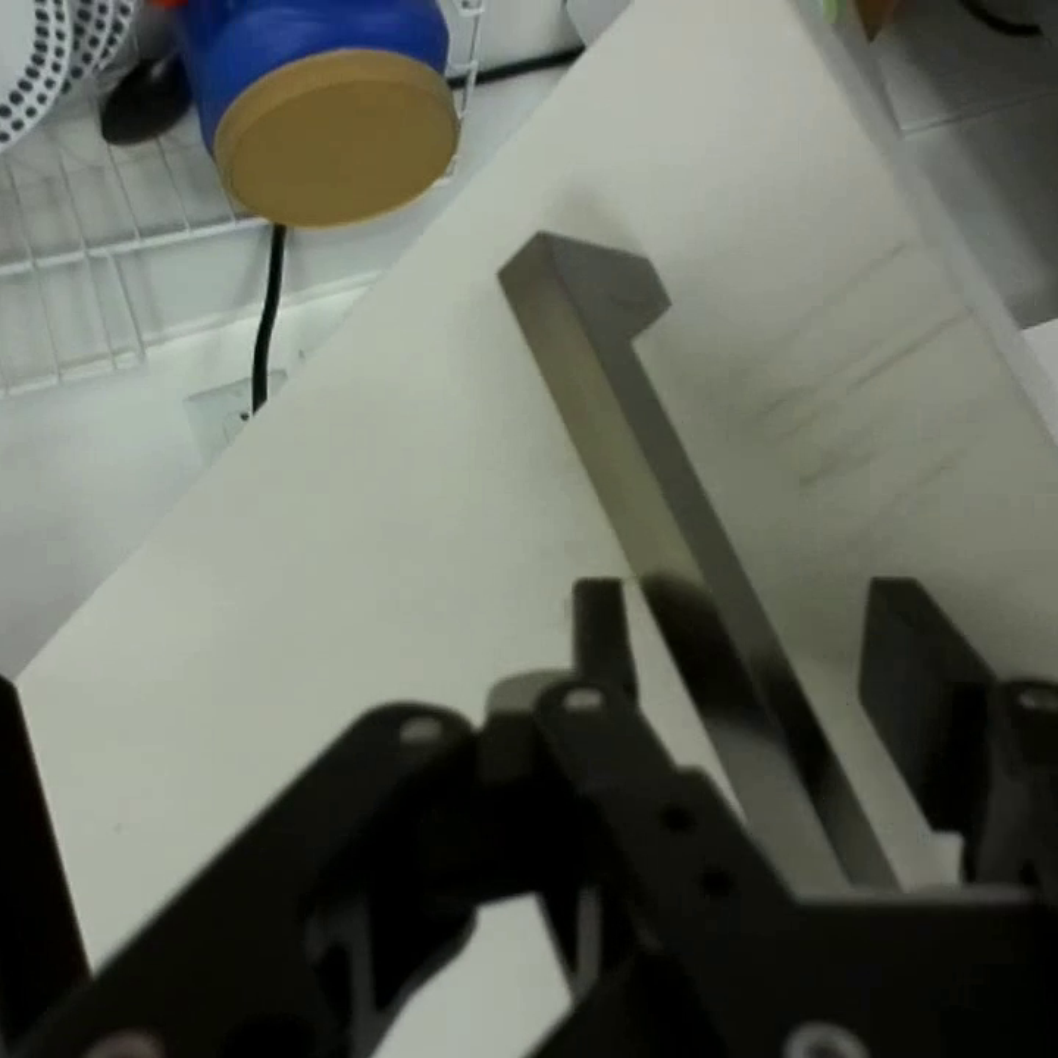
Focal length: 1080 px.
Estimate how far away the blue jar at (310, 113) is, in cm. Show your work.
Real size ≈ 15.5 cm
Edge pixels: (199, 113), (454, 113)
Size in the image = 454 - 199 = 255 px
Depth = focal length · real size / size in the image = 1080 · 15.5 / 255 = 65.6 cm
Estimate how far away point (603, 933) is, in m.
0.10
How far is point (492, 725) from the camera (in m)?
0.13
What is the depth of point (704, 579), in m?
0.16
